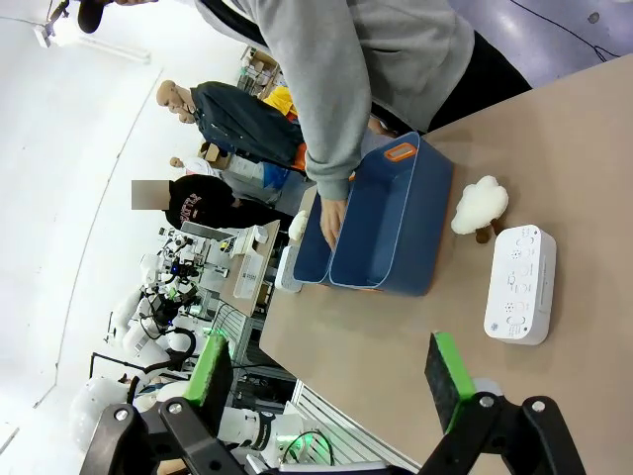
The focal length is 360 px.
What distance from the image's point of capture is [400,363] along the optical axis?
1.848 ft

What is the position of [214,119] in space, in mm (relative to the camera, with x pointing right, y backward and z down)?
(-645, -2080, -772)

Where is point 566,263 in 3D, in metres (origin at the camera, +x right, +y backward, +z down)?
(0.294, -0.354, 0.024)

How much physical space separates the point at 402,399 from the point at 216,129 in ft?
6.74

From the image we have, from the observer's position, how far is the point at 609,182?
1.048ft

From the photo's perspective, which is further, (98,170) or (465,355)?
(98,170)

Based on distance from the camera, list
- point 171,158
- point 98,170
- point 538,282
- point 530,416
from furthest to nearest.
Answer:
point 171,158 > point 98,170 > point 538,282 > point 530,416

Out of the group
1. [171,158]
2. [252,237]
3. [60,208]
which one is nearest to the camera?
[252,237]

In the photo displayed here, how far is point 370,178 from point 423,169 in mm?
193

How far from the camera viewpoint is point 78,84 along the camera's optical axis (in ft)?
13.73

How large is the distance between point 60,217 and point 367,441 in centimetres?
488.3

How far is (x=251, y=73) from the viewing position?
5.29 meters

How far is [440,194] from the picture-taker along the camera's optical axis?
577mm

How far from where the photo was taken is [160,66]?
498.1 cm

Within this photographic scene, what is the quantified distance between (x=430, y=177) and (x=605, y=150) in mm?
289

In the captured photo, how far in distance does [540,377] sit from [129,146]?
5673 millimetres

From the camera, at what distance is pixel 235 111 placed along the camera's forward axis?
2.07 metres

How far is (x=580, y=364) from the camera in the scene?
0.969 feet

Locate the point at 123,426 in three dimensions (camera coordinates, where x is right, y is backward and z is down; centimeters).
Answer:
(-5.5, -8.1, 5.1)

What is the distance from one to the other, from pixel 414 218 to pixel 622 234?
0.31 meters

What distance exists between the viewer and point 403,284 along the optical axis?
53.6 centimetres

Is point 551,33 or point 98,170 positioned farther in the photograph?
point 98,170

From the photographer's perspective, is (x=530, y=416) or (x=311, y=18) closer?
(x=530, y=416)
